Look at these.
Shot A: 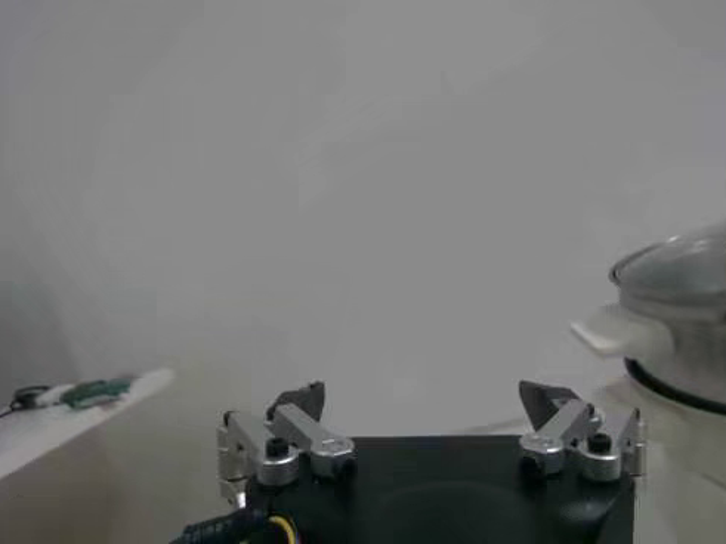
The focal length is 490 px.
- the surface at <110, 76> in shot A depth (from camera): 73 centimeters
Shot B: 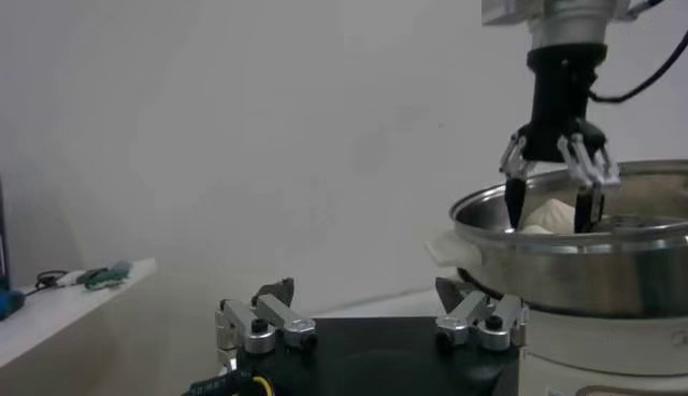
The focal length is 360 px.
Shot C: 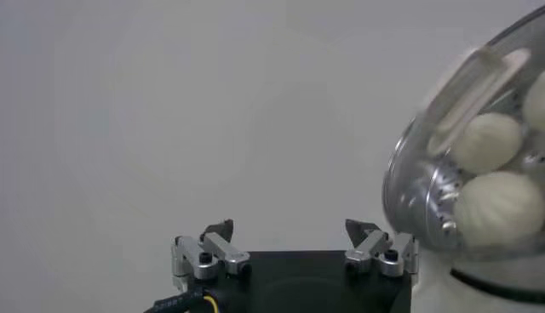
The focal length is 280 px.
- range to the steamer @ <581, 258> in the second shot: 29 centimeters
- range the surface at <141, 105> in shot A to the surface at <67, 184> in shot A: 17 centimeters
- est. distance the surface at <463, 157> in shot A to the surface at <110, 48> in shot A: 53 centimeters
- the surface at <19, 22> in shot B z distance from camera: 69 centimeters
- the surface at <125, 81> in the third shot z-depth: 58 centimeters
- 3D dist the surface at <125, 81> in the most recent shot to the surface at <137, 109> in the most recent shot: 6 centimeters
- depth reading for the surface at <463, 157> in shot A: 64 centimeters
